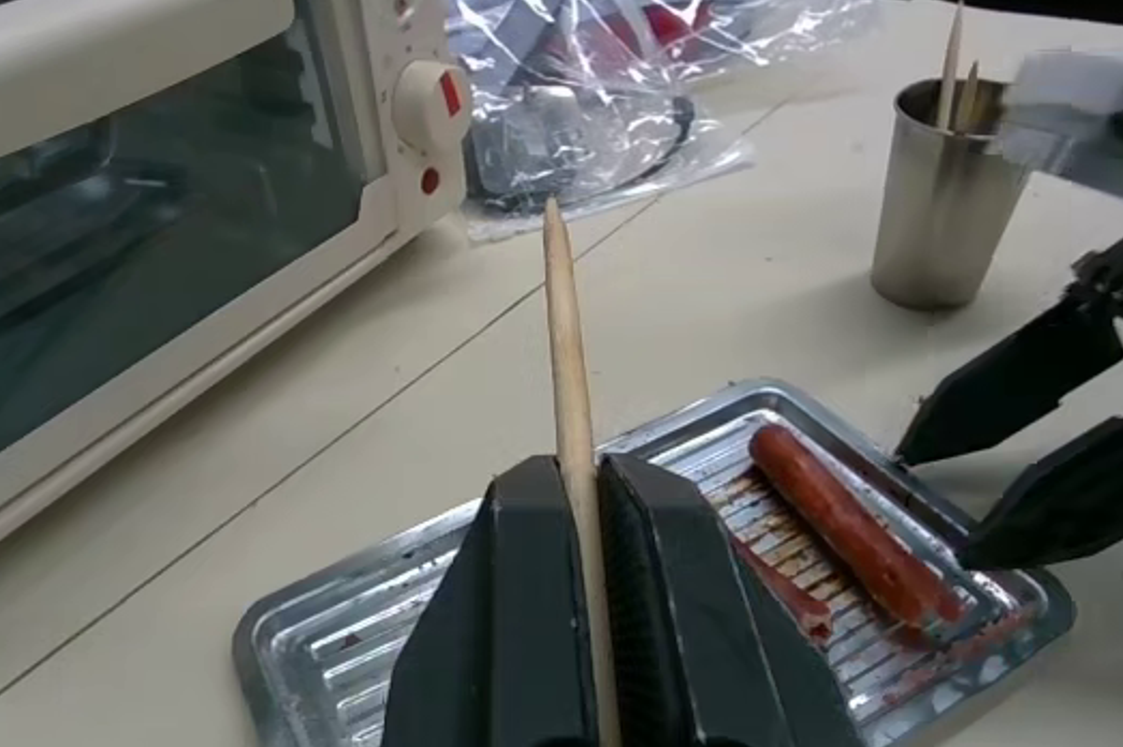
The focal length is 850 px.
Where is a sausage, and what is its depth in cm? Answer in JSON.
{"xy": [905, 589], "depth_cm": 25.7}
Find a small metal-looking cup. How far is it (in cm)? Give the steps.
Location: (954, 194)
Endpoints: (886, 185), (1015, 203)
Size in pixels = √((1015 - 886)² + (203 - 185)²) = 130 px
Actual size ≈ 5.2 cm
Distance from the camera = focal length × actual size / size in pixels = 850 × 5.2 / 130 = 34.0 cm
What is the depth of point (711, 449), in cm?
32.9
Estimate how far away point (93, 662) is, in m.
0.289
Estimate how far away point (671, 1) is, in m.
0.550
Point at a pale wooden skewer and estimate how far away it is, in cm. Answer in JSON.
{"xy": [561, 301], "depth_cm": 14.7}
